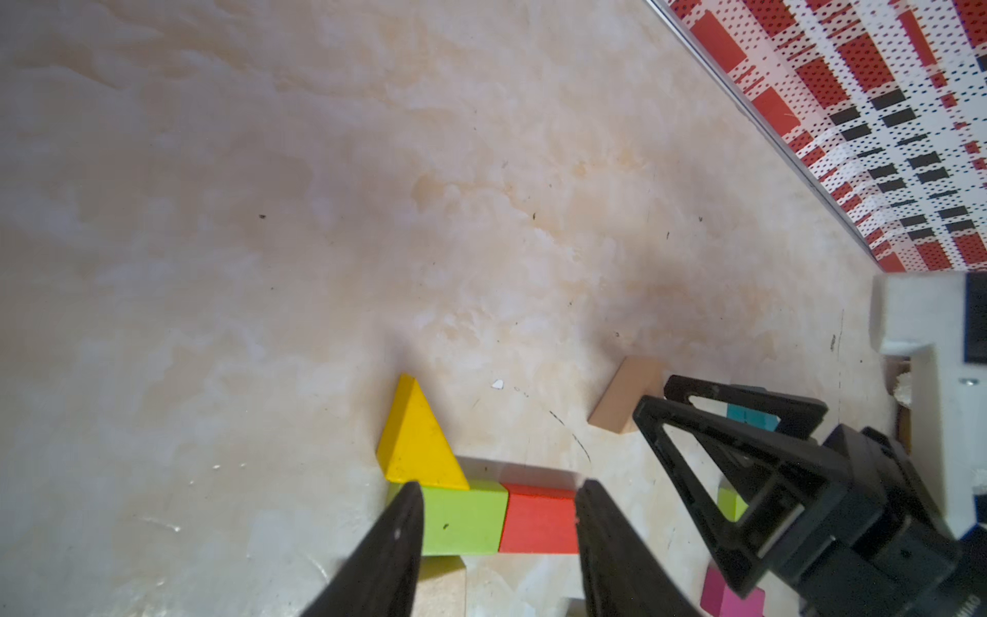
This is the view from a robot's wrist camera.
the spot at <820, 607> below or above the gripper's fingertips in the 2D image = Below.
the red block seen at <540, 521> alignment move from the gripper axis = 2 cm to the right, 10 cm down.
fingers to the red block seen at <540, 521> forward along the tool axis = 6 cm.
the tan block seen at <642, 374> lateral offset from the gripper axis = 10 cm to the right.
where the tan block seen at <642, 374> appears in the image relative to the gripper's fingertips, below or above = Above.
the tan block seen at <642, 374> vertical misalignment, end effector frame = 6 cm down.
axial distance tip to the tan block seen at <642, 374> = 13 cm.
